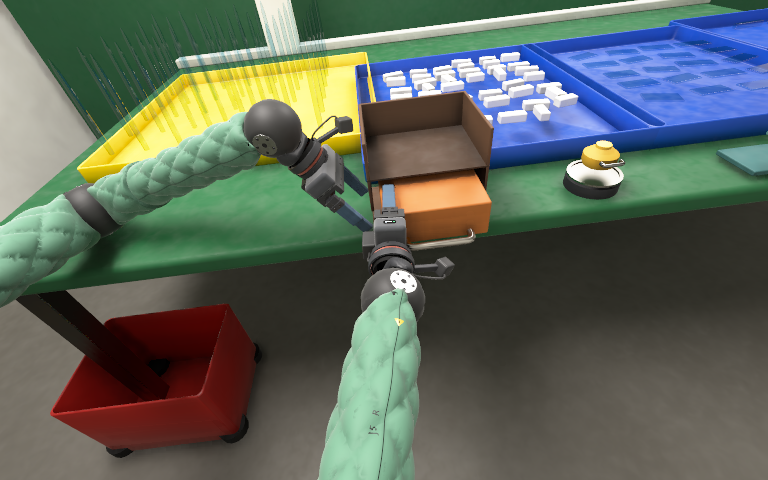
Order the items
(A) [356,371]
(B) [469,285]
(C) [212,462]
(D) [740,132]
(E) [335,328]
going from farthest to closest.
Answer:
(B) [469,285], (E) [335,328], (C) [212,462], (D) [740,132], (A) [356,371]

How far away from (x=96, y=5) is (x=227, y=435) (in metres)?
2.425

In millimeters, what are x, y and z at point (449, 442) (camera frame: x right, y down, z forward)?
(201, 622, 1070)

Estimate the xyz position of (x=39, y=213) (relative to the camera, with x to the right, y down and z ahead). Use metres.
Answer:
(-0.619, -0.048, 0.626)

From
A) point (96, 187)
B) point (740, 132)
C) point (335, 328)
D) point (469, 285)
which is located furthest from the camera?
point (469, 285)

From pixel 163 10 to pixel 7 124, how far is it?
106.4 cm

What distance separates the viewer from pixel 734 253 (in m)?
1.515

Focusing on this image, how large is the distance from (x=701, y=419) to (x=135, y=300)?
7.270 ft

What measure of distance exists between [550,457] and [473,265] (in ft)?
2.573

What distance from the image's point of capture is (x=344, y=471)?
28.4cm

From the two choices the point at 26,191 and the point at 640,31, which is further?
the point at 26,191

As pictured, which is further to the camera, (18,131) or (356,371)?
(18,131)

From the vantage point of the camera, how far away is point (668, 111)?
99.0 cm

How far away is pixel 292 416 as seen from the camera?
46.10 inches

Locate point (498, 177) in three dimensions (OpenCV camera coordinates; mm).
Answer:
(275, -150, 836)

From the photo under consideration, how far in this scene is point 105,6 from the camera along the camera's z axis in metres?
1.989

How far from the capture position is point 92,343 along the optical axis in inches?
38.74

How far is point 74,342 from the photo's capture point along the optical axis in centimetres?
97.4

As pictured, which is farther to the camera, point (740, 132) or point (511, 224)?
point (740, 132)

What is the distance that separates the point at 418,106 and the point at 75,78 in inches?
103.83

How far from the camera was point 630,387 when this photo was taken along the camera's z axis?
3.744 ft

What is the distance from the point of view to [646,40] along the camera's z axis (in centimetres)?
146.0

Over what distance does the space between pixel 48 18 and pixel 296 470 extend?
2.747 m
